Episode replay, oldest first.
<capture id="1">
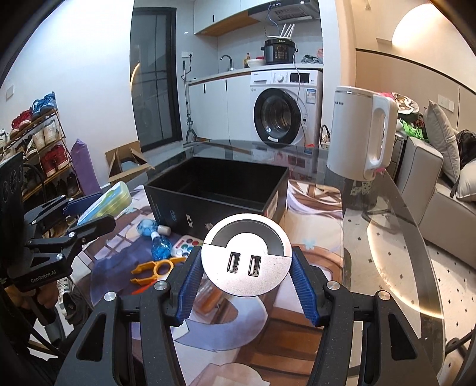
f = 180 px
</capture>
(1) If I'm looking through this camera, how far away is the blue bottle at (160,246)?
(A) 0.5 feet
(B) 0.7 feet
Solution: (B)
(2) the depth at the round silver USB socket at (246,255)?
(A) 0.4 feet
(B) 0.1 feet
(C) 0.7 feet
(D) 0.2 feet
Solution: (A)
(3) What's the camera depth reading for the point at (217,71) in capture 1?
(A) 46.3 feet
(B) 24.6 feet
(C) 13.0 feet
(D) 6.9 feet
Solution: (D)
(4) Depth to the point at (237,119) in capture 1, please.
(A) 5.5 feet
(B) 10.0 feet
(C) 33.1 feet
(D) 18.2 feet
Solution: (A)
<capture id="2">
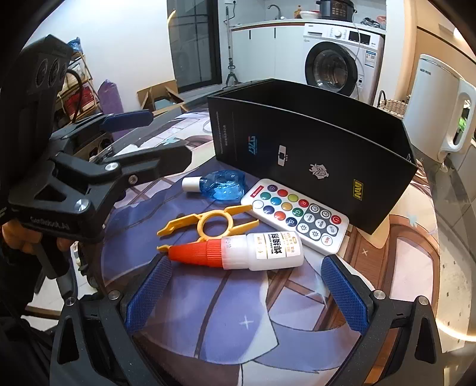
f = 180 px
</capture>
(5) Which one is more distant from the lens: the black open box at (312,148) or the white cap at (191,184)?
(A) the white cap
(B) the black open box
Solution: (A)
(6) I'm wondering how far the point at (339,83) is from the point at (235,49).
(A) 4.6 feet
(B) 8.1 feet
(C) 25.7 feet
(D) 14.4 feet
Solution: (A)
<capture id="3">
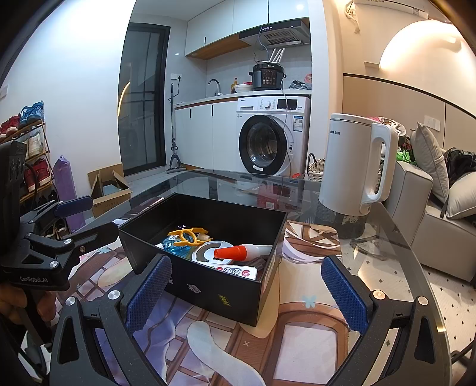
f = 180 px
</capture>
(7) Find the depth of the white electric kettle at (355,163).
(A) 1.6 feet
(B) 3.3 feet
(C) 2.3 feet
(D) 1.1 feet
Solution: (D)
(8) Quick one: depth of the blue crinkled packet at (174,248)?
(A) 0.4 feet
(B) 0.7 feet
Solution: (B)
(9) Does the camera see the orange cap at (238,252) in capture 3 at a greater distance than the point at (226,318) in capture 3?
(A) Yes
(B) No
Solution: (A)
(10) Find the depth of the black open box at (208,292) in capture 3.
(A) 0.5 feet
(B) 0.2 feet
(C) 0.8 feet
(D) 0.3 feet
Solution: (A)
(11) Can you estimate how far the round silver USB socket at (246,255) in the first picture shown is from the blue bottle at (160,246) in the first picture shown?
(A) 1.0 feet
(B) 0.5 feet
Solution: (B)
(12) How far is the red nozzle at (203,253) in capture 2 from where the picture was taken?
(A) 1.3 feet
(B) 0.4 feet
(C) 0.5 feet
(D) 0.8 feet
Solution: (B)
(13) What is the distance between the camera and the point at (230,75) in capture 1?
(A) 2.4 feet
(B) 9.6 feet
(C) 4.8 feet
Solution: (C)
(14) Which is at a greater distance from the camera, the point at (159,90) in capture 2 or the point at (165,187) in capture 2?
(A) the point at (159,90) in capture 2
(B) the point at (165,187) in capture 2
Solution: (A)
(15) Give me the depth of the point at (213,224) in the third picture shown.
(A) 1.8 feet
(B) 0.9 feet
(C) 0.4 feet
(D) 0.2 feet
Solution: (B)
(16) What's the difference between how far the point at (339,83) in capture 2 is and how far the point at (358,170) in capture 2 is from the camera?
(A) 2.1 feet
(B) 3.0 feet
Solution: (B)
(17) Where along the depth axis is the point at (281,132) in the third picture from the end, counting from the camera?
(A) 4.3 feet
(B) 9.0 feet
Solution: (A)
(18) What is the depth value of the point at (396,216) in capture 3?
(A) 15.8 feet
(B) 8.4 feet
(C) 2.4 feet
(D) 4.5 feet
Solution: (C)
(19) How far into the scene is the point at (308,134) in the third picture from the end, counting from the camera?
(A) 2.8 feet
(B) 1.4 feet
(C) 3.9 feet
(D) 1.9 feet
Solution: (C)
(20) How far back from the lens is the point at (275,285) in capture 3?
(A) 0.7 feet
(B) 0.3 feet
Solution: (A)
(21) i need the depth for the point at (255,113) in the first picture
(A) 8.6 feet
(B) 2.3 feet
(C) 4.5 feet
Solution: (C)
